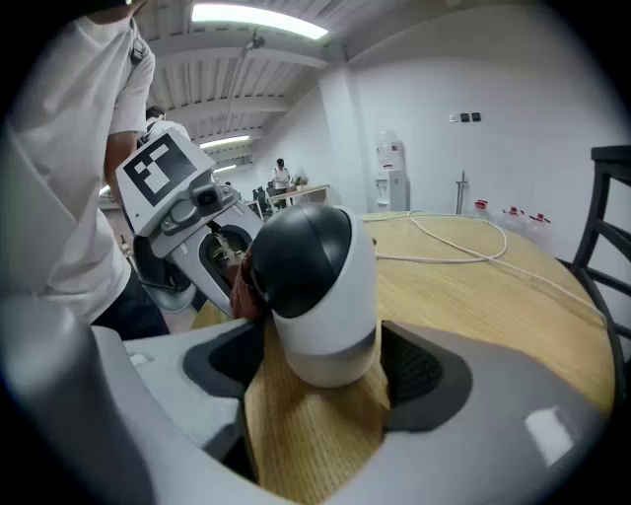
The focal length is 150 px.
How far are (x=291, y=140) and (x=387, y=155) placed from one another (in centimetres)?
245.6

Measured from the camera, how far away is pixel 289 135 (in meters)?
2.852

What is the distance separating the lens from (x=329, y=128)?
185.8 centimetres

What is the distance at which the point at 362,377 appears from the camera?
3.40 inches

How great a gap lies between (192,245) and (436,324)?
23.7 cm

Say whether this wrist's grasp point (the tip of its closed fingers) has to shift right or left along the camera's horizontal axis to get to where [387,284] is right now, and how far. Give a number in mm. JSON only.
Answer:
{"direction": "right", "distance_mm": 89}

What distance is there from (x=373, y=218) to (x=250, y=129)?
16.032 feet

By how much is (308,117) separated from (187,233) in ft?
10.541

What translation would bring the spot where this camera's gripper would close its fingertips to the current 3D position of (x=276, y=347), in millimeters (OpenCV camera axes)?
(-33, 39, 16)

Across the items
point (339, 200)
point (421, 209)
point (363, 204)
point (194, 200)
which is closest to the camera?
point (194, 200)

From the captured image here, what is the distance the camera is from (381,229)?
1.052 feet

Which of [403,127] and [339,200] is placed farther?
[339,200]

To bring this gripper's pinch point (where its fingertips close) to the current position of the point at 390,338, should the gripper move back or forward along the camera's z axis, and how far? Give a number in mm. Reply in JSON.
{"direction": "back", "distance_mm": 42}

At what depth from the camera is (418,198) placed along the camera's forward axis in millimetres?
1539

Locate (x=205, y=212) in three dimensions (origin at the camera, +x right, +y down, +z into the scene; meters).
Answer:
(-0.112, -0.037, 0.123)

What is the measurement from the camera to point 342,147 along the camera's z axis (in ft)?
6.131

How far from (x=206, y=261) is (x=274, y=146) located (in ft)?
14.952

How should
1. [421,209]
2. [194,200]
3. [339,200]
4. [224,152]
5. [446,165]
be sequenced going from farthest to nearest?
[224,152] → [339,200] → [421,209] → [446,165] → [194,200]

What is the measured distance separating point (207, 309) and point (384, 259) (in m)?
0.278

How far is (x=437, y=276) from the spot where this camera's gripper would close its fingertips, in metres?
0.160

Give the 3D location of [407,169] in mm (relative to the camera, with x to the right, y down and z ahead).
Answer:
(1039, -954, 1486)

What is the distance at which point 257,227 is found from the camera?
0.148m

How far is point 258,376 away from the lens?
9.6cm

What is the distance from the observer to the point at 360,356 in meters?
0.079

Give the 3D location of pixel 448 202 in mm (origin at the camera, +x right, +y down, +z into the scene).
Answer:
(1388, -510, 1278)

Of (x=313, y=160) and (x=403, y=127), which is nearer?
(x=403, y=127)

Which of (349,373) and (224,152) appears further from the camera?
(224,152)
